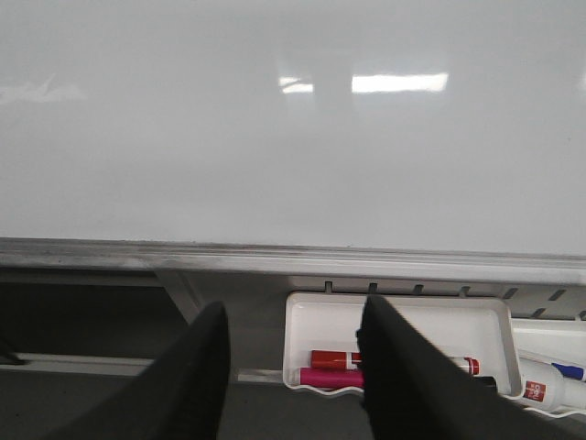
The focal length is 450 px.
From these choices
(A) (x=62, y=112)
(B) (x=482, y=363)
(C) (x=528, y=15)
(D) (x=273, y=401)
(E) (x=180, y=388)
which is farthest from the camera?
(D) (x=273, y=401)

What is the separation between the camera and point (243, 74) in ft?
0.778

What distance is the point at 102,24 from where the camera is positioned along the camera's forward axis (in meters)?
0.231

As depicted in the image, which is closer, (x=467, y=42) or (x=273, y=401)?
(x=467, y=42)

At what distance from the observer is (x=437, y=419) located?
0.065 metres

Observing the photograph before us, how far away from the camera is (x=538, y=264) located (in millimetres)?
272

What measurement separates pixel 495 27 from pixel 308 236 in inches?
5.92

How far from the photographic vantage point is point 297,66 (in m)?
0.233

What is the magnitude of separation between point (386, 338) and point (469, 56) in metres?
0.182

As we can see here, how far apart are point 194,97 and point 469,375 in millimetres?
208

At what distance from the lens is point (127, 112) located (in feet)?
0.830

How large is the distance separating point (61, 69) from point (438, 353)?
245 mm

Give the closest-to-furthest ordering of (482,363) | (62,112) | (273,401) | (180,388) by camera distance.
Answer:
(180,388) < (62,112) < (482,363) < (273,401)

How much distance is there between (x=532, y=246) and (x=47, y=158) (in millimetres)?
296

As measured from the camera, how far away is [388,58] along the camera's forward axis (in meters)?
0.228

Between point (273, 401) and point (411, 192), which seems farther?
point (273, 401)

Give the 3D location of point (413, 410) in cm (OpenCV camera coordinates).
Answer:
(2.0, 3.3, 7.6)

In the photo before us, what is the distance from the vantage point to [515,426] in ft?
0.206

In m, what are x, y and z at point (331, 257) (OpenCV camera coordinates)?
(0.022, 0.030, 0.282)

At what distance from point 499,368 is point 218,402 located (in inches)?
14.23

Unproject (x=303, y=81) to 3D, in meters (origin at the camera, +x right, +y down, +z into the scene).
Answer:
(0.004, -0.068, 0.236)

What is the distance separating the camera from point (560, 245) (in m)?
0.270

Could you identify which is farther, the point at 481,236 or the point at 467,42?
the point at 481,236
